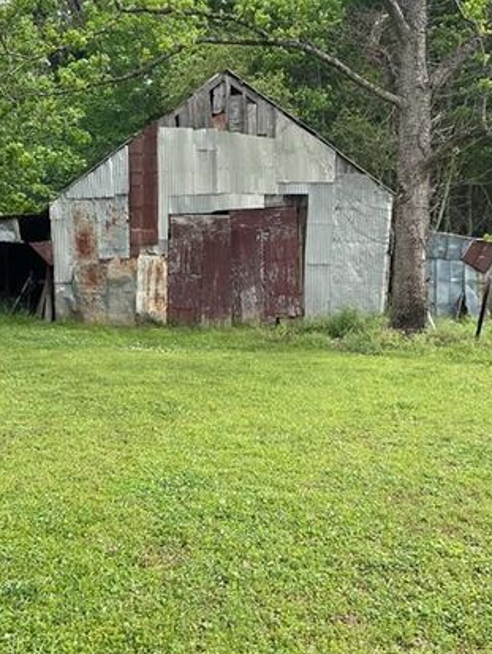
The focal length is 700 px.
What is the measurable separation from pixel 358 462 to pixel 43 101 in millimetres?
10103

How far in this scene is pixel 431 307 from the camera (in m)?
15.7

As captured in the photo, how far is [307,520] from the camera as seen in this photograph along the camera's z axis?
12.9 ft

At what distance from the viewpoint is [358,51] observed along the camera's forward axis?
18942mm

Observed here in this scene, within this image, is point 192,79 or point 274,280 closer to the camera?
point 274,280

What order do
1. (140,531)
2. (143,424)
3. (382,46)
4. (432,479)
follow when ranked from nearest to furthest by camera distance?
(140,531), (432,479), (143,424), (382,46)

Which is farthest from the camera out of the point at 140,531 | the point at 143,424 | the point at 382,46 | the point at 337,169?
the point at 382,46

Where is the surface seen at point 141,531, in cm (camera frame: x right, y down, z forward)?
(-56, 110, 368)

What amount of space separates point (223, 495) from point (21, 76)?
10480mm

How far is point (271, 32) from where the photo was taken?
11489mm

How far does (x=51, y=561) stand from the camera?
3315mm

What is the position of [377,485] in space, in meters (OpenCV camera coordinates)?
(0.85, 1.03, 4.52)

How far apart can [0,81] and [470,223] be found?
14.6 meters

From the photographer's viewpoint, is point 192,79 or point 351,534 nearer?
point 351,534

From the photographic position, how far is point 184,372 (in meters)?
7.96

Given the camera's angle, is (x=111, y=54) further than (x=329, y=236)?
Yes

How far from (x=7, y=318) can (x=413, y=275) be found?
7.16 meters

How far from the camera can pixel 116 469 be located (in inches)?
180

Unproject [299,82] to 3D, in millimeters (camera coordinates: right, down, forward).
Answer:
(1516, -6944, 20169)

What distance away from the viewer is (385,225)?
38.9ft

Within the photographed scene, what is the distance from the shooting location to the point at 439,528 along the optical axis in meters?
3.93

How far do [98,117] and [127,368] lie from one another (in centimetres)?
1603

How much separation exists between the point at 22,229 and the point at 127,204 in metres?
2.12
